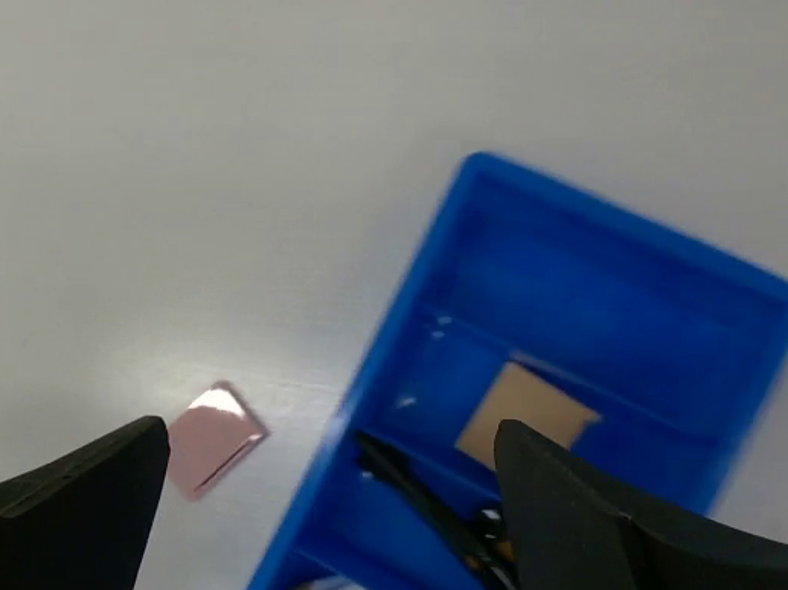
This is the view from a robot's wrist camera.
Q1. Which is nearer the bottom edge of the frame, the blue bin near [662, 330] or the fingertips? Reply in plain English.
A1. The fingertips are nearer the bottom of the frame than the blue bin near [662, 330].

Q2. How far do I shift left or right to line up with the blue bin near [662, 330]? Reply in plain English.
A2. Taken left-right from the claw, the blue bin near [662, 330] is located 0.209 m to the right.

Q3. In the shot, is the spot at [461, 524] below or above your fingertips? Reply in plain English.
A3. In the shot, the spot at [461, 524] is below the fingertips.

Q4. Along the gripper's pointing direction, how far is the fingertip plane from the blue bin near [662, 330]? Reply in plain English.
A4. Ignoring sideways offset, the blue bin near [662, 330] is ahead of the fingertips along the gripper's pointing direction by 0.185 m.

